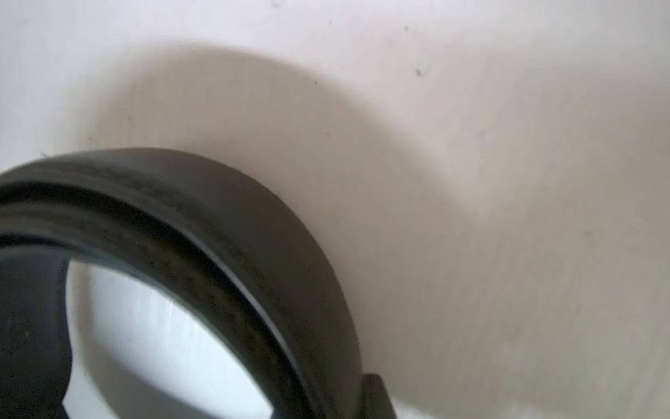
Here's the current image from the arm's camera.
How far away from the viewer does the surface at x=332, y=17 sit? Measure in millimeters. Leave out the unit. 87
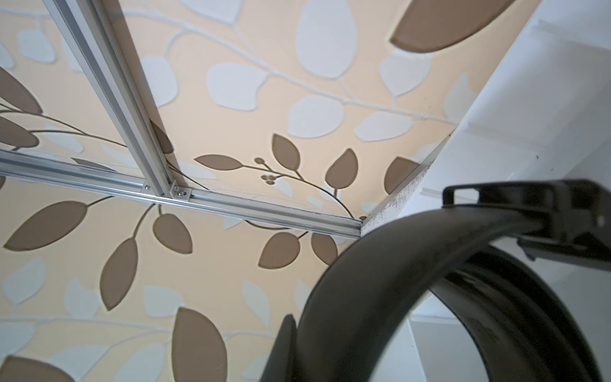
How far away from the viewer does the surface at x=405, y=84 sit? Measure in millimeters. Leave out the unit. 278
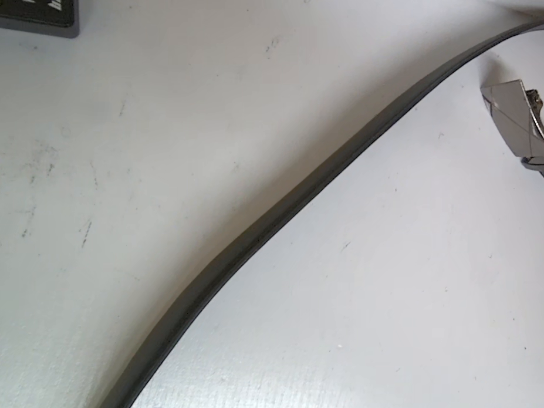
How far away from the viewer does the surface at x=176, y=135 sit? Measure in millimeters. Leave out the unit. 223
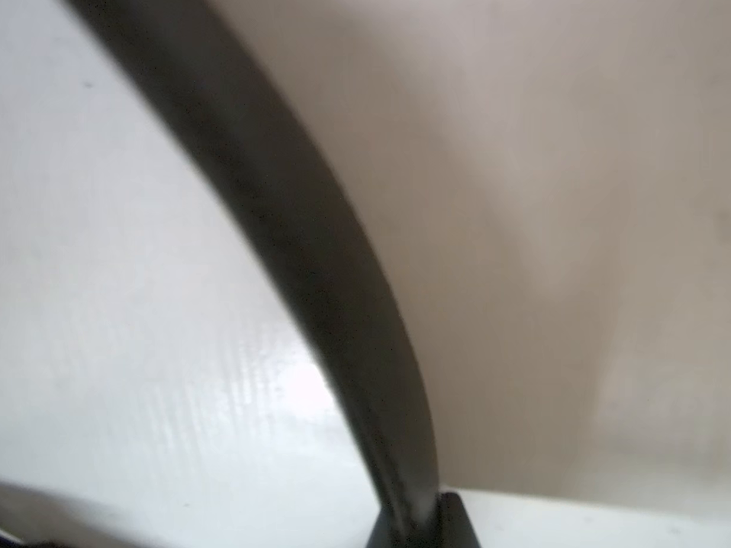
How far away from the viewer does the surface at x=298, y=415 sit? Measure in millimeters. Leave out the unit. 108
